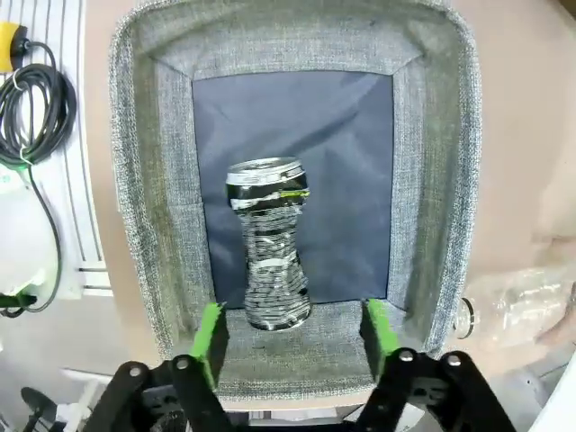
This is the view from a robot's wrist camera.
the point at (136, 388) camera distance (cm): 8.3
viewer distance to the point at (481, 66) (cm): 23.8
the point at (268, 202) distance from lens (cm): 21.7
depth of the point at (168, 335) (cm): 22.1
nearest pick (the point at (111, 265), the point at (67, 193)): point at (111, 265)
depth reading for the point at (536, 258) (cm): 30.8
spatial distance the point at (268, 202) to the point at (168, 335) (cm): 12.3
distance between the point at (536, 258) and the point at (67, 193) (cm): 62.6
